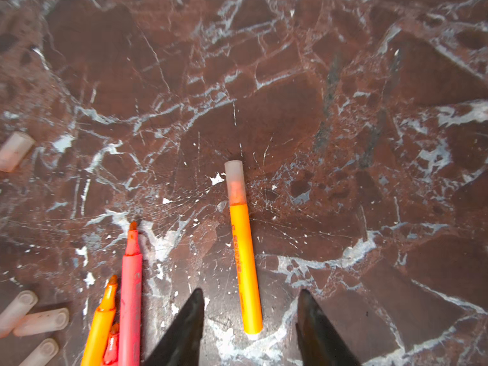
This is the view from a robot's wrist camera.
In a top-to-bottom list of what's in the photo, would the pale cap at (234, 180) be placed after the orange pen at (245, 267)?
No.

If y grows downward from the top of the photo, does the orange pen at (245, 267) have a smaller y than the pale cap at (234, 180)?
No.

